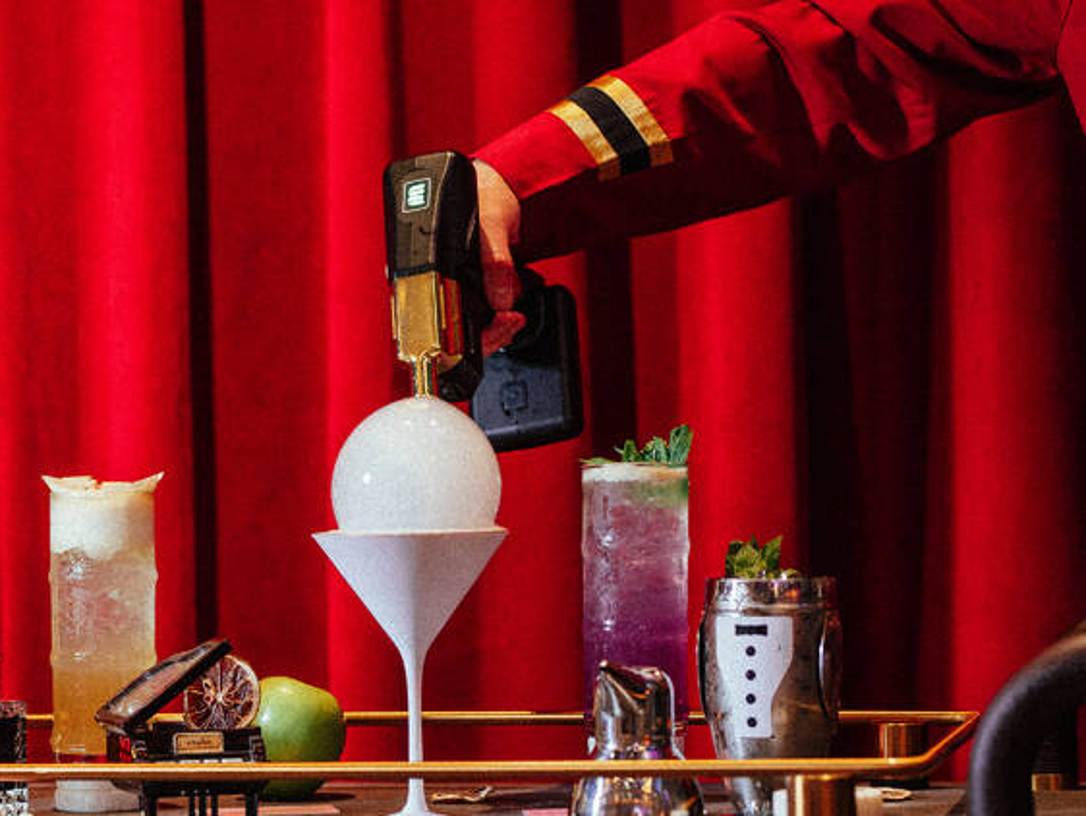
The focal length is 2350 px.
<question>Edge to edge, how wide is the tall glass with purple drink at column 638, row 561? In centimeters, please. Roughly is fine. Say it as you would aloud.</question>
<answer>Six centimetres.</answer>
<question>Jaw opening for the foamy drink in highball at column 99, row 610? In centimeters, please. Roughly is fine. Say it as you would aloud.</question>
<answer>Six centimetres.</answer>
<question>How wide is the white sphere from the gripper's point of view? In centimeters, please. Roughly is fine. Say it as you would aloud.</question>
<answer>Eight centimetres.</answer>
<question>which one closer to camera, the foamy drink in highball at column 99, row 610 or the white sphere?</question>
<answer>The white sphere.</answer>
